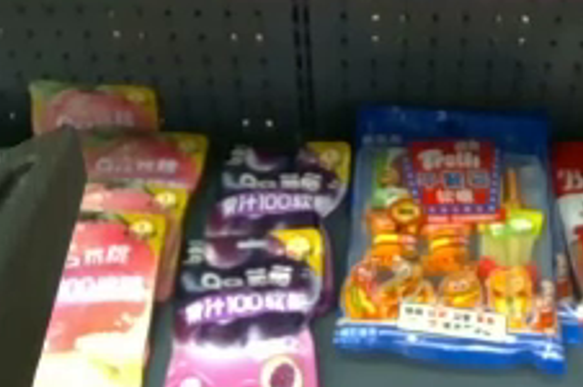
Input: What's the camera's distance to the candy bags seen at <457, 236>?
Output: About 64.1 centimeters from the camera.
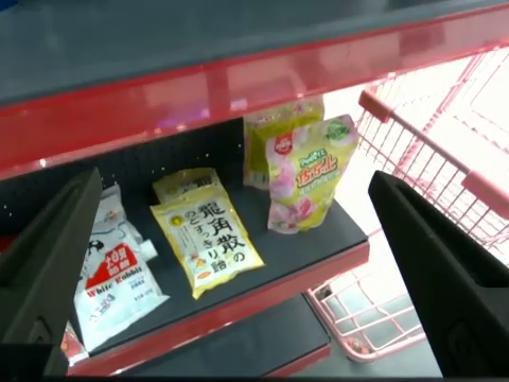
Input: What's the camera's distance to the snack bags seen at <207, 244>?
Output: About 59.4 centimeters from the camera.
